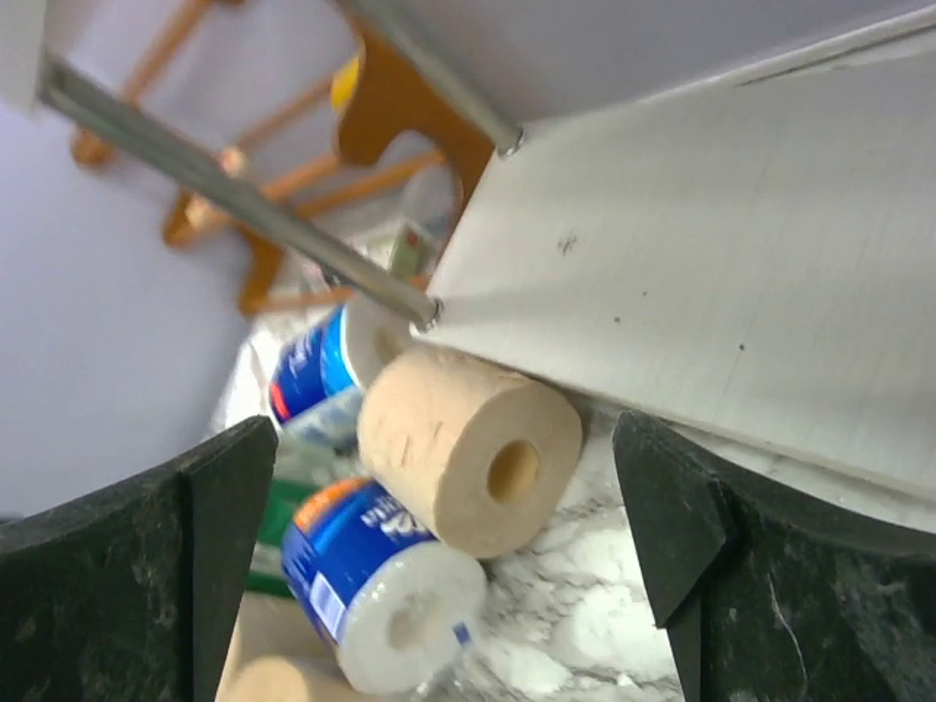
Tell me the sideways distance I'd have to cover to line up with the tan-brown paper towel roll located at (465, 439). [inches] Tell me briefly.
My estimate is 0.2 in right.

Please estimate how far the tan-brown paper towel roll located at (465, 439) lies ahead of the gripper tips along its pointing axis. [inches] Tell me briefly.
3.4 in ahead.

